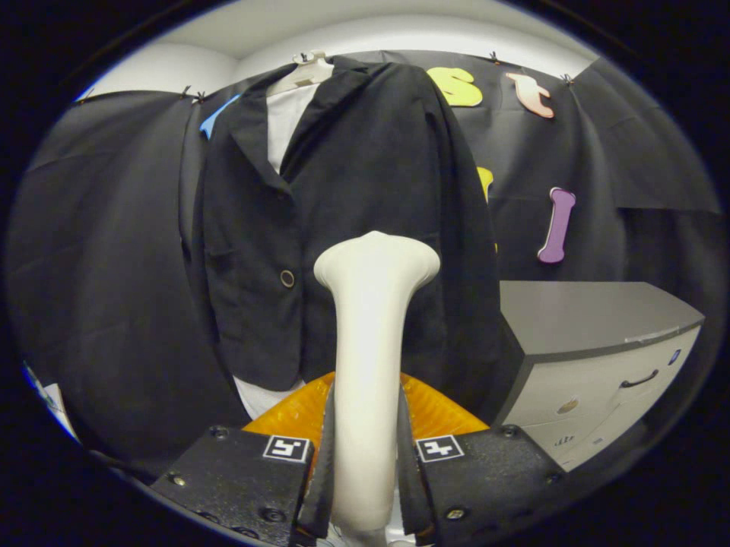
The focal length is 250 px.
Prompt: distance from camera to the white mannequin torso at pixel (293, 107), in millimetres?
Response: 293mm.

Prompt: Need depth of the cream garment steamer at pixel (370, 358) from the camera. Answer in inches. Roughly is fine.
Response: 5in.

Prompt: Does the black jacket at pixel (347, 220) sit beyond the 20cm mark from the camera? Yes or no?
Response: Yes.

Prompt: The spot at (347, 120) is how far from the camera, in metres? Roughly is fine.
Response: 0.29m.

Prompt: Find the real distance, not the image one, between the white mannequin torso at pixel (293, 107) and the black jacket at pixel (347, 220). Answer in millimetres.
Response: 242mm.

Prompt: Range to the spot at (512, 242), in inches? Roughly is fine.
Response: 28in.

